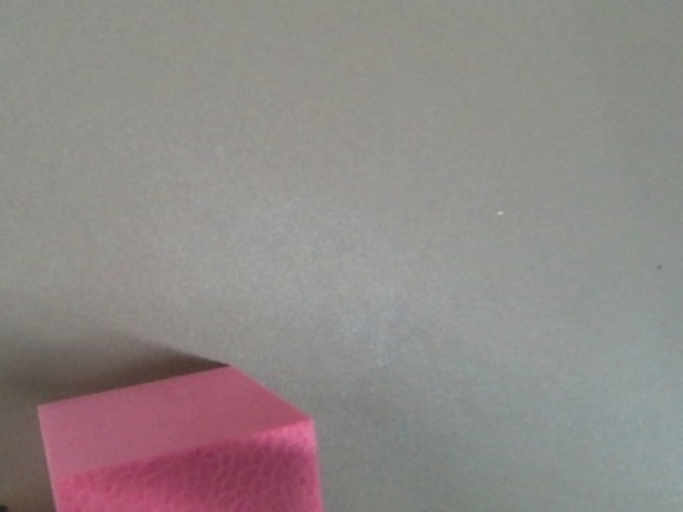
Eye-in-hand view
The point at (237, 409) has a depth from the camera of 172 mm.
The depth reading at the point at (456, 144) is 241 mm.
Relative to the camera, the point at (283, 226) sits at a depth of 216 mm.
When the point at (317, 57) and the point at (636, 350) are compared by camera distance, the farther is the point at (636, 350).
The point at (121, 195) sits 194 mm from the camera.
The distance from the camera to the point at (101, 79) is 190 mm.
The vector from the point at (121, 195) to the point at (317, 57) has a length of 74 mm.
